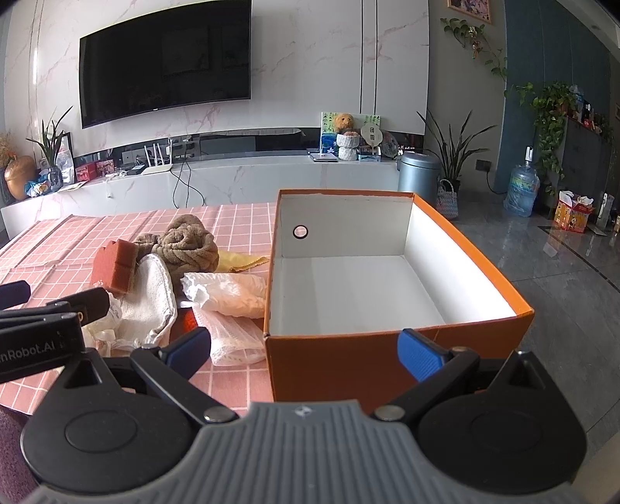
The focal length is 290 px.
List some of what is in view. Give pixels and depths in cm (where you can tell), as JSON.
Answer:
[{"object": "box", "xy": [388, 271], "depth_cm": 43.9}, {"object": "floor", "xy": [574, 271]}]

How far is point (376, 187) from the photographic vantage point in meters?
1.696

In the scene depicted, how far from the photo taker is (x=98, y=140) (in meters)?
1.532

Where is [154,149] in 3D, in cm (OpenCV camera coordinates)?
(-98.6, -73.0, 160.8)

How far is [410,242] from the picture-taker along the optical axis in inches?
17.60

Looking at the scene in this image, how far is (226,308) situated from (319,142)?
1.712 meters

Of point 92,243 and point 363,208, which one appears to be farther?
point 92,243

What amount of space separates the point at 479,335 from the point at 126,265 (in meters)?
0.376

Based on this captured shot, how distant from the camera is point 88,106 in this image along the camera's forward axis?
131.3 cm

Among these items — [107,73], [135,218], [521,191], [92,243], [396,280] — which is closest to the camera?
[396,280]

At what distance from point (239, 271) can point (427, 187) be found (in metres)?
1.364

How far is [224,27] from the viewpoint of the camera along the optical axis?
48.27 inches

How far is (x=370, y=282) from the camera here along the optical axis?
415 mm

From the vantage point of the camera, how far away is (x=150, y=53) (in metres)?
1.233

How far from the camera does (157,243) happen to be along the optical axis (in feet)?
1.173

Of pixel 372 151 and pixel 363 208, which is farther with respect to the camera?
pixel 372 151

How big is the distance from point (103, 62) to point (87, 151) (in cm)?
67.0

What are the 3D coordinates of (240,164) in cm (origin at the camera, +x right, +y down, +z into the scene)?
(-37.4, -55.4, 157.0)
